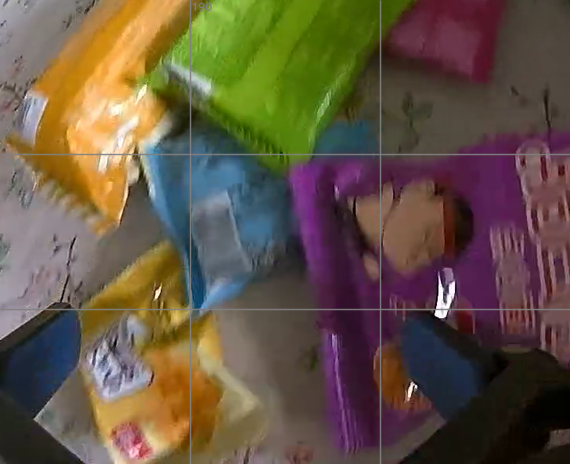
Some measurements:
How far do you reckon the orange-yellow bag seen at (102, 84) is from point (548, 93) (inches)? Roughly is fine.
6 inches
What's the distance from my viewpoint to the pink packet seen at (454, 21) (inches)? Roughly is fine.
7 inches
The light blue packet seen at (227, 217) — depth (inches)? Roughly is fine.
8 inches
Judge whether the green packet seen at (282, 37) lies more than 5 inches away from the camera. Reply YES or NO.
YES
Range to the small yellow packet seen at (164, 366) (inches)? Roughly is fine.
8 inches
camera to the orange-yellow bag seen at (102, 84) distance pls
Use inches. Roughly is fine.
8 inches
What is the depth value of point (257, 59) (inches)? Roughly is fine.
7 inches
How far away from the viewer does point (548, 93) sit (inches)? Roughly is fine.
7 inches
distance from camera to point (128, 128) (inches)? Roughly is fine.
8 inches
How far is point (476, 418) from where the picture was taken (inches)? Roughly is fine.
3 inches
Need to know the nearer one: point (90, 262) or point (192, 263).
point (192, 263)
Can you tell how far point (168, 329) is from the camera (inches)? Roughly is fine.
8 inches
